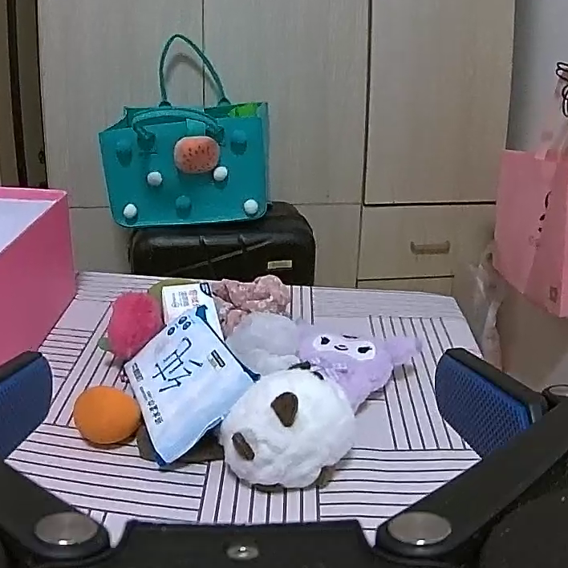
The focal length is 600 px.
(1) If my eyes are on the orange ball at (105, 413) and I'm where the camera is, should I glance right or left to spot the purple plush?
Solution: right
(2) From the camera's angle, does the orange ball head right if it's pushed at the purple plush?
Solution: yes
